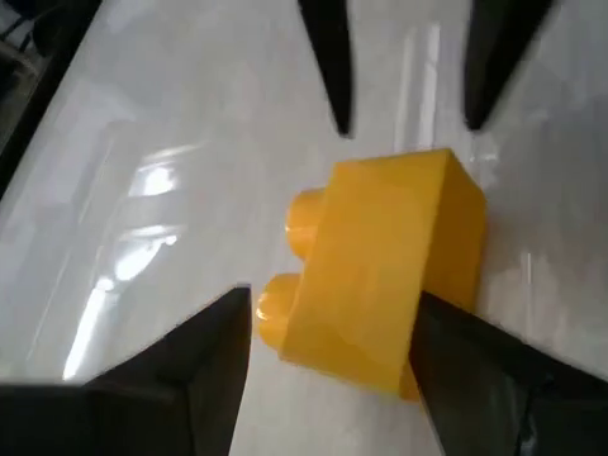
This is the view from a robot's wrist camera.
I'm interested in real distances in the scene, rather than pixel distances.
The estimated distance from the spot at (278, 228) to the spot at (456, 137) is 7.9 cm.
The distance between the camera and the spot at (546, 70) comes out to 14.4 cm.
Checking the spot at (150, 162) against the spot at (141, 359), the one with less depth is the spot at (141, 359).
